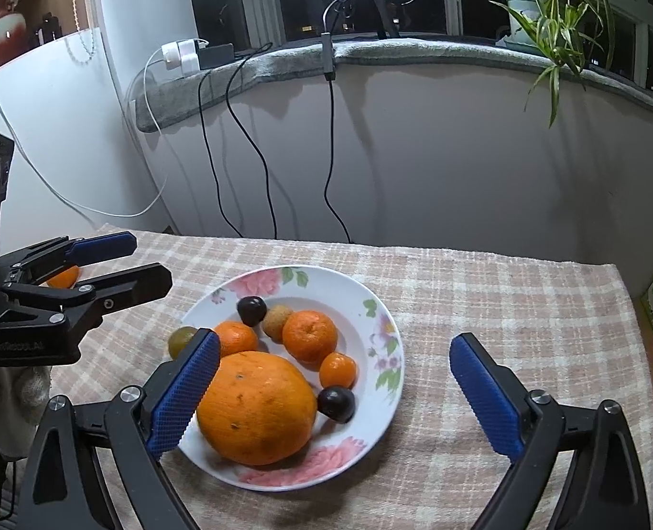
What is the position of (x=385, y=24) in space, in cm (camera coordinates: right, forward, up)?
(8.7, 32.4, 35.8)

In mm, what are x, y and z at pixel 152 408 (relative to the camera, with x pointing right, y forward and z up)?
(-48, 64, -40)

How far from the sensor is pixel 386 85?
0.334 metres

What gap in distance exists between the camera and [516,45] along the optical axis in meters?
0.274

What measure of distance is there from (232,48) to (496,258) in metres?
0.520

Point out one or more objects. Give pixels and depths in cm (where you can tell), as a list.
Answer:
- tabletop (106, 265)
- plate (307, 286): 24.5 cm
- large orange (257, 408): 13.5 cm

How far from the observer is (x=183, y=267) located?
32.7 centimetres

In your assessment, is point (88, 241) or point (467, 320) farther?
point (467, 320)

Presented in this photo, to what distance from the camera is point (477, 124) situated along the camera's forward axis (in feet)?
1.088

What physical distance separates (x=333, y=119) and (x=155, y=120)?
348 mm

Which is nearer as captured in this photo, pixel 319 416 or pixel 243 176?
pixel 319 416

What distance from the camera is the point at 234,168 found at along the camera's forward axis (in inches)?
19.70

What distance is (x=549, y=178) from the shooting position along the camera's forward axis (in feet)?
1.120

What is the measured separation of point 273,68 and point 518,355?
44.2 cm

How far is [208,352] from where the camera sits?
10.1 cm

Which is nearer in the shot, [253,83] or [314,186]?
[253,83]

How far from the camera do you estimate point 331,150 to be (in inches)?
16.87

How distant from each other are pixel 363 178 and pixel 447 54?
0.235 meters
